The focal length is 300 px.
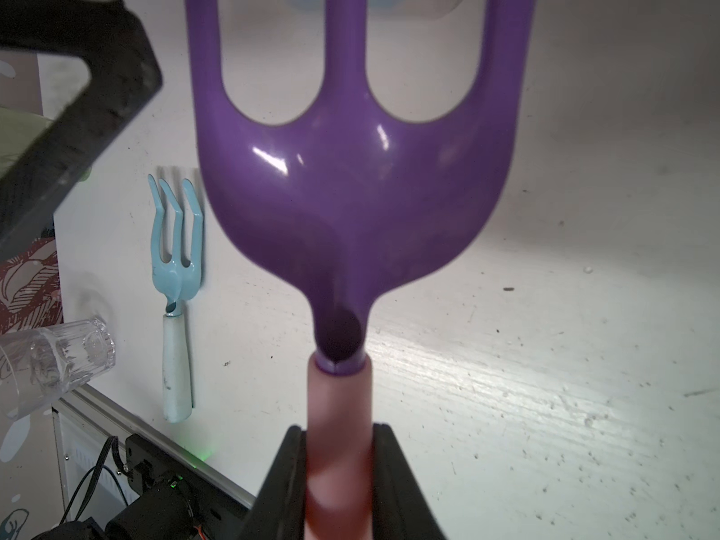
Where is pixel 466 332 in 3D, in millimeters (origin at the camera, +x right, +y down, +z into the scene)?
(62, 35, 188)

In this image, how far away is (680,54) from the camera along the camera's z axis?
0.459 ft

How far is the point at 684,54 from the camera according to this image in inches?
5.49

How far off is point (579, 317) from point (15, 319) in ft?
2.058

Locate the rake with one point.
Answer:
(350, 187)

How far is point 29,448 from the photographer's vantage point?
41.6 centimetres

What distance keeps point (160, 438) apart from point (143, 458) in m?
0.031

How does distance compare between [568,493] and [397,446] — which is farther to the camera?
[568,493]

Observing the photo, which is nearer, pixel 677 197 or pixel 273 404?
pixel 677 197

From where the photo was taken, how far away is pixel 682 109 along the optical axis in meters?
0.142

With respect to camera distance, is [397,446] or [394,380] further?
[394,380]

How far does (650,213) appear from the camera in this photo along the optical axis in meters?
0.151

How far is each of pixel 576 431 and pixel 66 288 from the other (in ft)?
1.781

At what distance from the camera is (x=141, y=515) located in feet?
0.904

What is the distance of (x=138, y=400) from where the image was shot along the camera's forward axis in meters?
0.337

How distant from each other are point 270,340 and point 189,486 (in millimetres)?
196

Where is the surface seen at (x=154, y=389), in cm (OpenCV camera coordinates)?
(-23.2, 12.5, 32.0)

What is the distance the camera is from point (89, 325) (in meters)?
0.329
